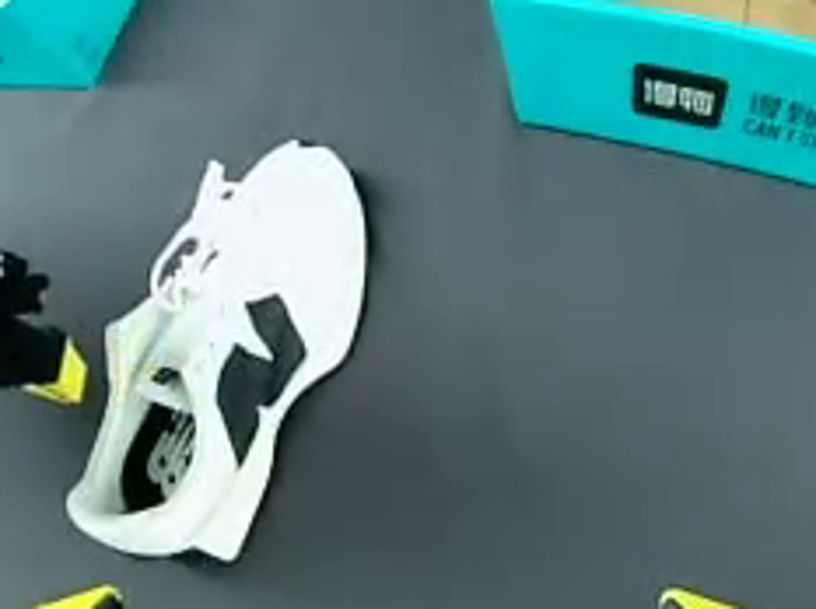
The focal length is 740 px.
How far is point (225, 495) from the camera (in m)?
0.438
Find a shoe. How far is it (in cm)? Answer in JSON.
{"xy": [236, 334], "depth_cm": 43.0}
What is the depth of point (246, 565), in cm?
47.1
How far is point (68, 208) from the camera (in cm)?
59.3
